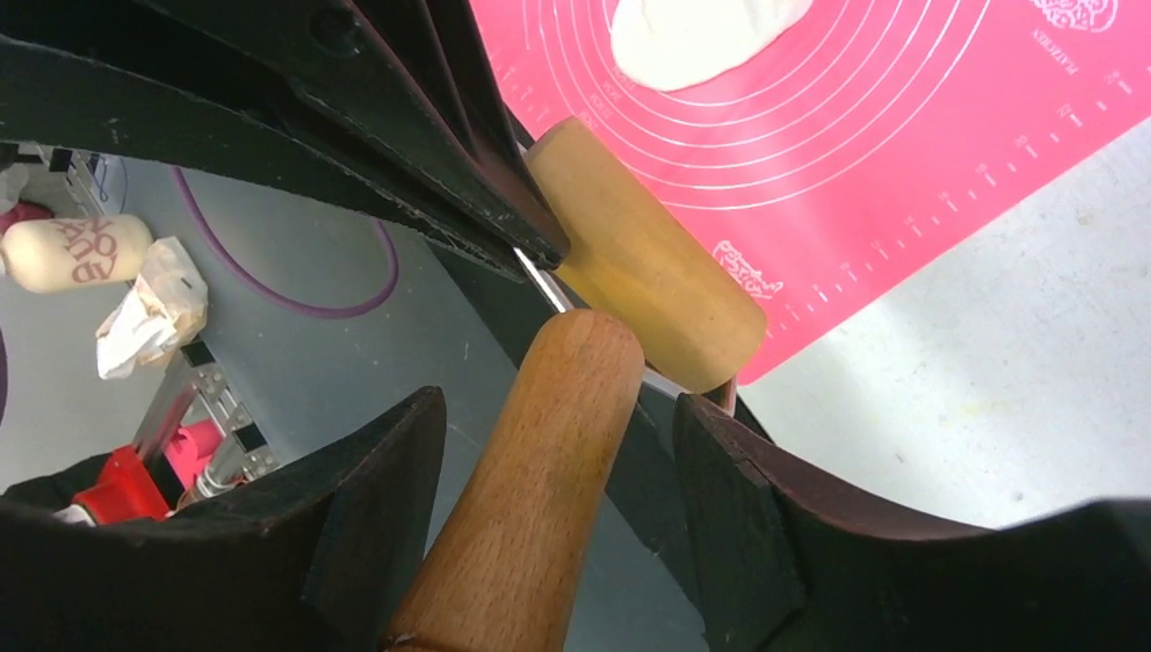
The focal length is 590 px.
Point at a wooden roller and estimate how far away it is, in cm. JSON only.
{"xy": [637, 268], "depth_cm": 17.3}
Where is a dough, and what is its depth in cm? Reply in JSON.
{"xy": [682, 40], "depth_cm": 34.1}
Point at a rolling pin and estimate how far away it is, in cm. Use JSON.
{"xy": [489, 598], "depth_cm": 9.4}
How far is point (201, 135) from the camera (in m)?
0.108
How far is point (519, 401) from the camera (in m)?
0.126
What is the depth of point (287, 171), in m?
0.122
